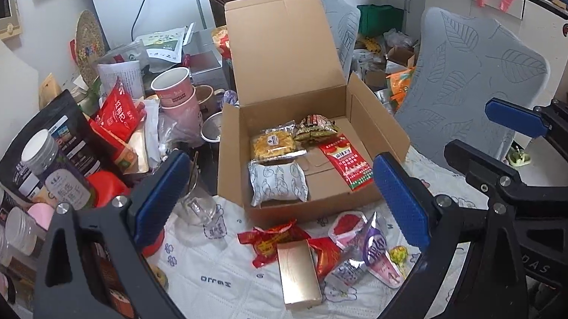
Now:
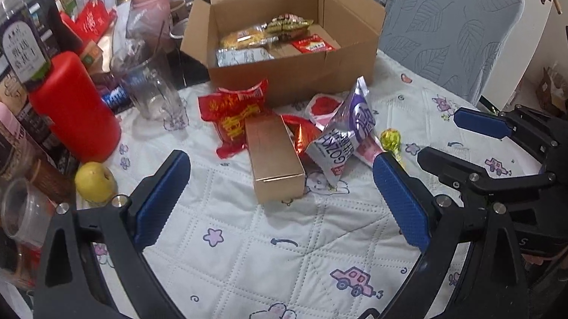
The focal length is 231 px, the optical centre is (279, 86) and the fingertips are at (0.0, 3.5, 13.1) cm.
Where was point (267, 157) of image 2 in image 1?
[294, 282]
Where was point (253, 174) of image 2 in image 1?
[283, 290]
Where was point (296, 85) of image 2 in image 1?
[323, 210]
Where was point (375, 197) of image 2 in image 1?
[376, 303]
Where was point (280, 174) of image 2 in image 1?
[303, 298]
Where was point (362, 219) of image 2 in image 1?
out of view
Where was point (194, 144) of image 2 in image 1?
[233, 255]
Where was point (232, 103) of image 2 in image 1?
[266, 235]
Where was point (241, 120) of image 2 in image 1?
[273, 244]
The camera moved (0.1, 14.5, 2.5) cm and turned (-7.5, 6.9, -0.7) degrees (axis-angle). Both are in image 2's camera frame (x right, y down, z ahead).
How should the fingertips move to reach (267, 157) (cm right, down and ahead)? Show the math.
Match in image 1: (294, 282)
Lens distortion: too large to triangulate
Depth: about 20.8 cm
Right of the camera: about -1.1 cm
Down from the camera: about 6.7 cm
Offset = (right, down, depth) - fingertips = (-1.1, 6.7, 20.8) - (0.0, 3.5, 13.1) = (-1.1, 3.2, 7.7) cm
Would closing now pinch that exact spot? no
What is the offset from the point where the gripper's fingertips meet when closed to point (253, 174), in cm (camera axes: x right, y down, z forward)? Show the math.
Match in image 1: (283, 290)
Lens distortion: too large to triangulate
Depth: about 19.0 cm
Right of the camera: about -2.2 cm
Down from the camera: about 7.7 cm
Offset = (right, down, depth) - fingertips = (-2.2, 7.7, 19.0) - (0.0, 3.5, 13.1) = (-2.2, 4.2, 5.9) cm
Would closing now pinch that exact spot? no
